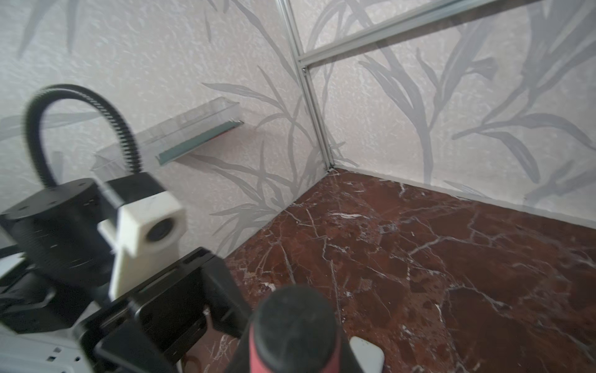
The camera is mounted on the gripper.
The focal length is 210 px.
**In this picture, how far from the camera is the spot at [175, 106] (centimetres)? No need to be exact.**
The spot at [175, 106] sits about 59cm away.

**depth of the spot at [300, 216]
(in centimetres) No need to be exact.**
Depth: 69cm.

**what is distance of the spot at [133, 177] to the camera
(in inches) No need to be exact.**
Its depth is about 5in.

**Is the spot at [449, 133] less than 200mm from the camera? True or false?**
False.

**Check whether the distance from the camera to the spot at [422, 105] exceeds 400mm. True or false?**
True.

